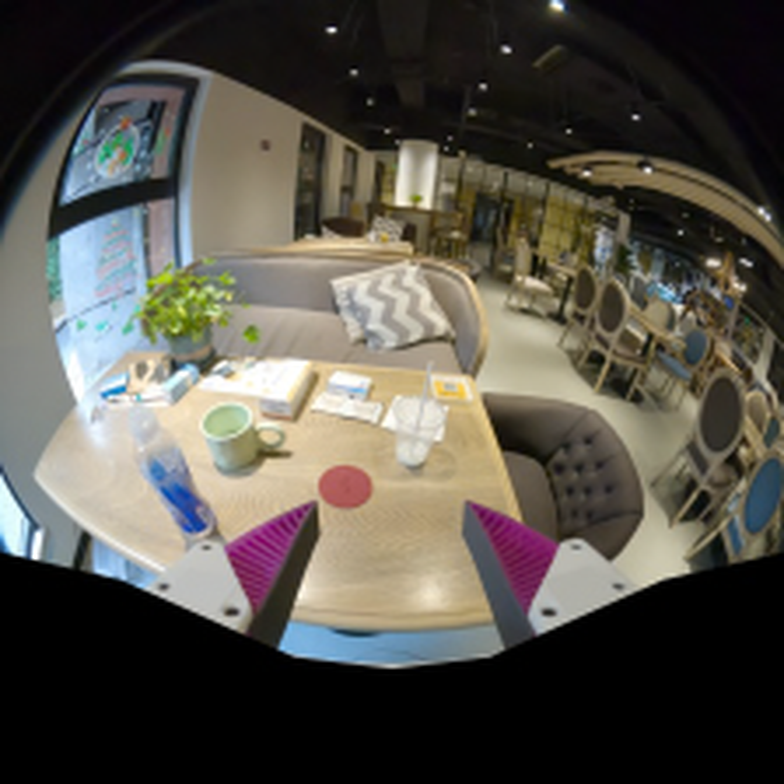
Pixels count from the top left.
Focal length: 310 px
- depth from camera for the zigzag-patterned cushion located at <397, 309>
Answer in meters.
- About 1.388 meters.
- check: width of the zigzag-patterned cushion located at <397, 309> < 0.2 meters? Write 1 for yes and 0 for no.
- 0
